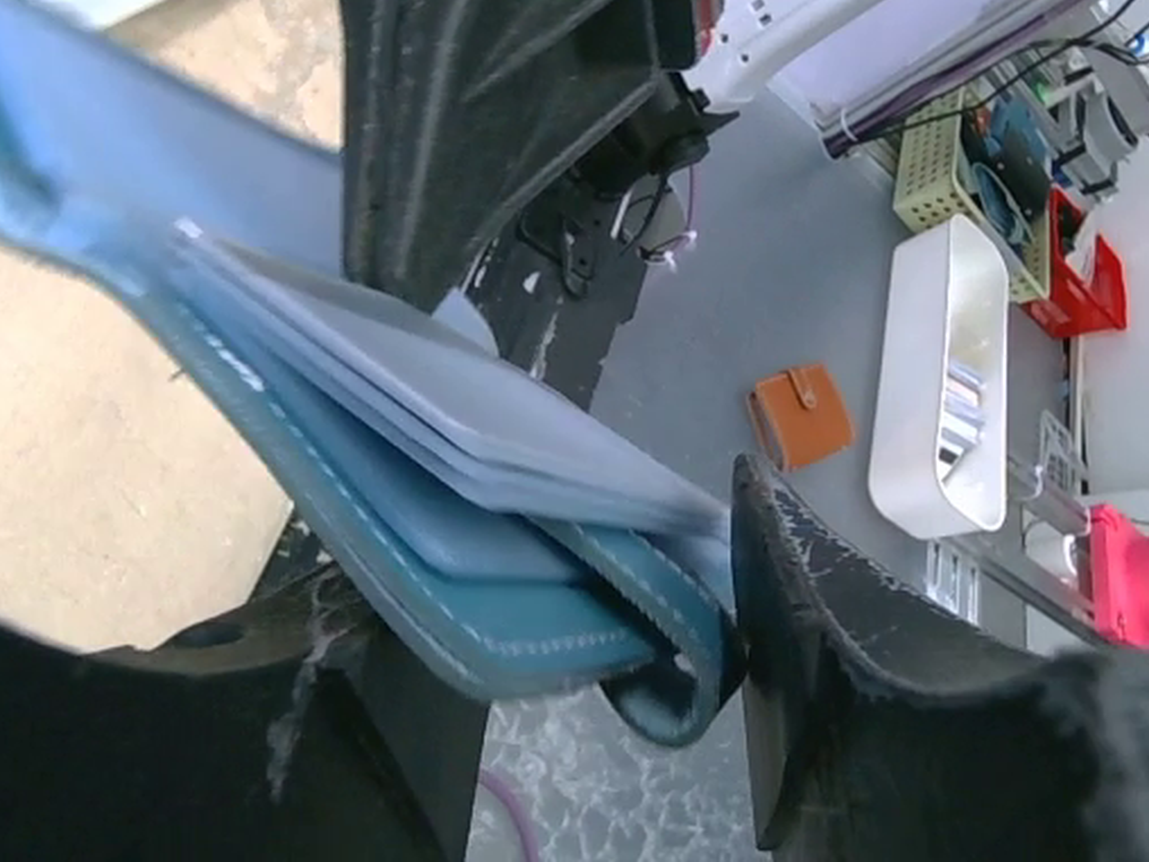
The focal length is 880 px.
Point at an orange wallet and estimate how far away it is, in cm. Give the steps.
Location: (804, 426)
Endpoints: (776, 373), (820, 460)
Apparent size = √((820 - 776)² + (460 - 373)²) = 97 px
True size ≈ 8.2 cm
Depth = focal length × true size / apparent size = 880 × 8.2 / 97 = 74.4 cm
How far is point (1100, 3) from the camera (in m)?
0.787
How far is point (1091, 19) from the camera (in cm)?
79.1
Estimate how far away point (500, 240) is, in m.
0.623
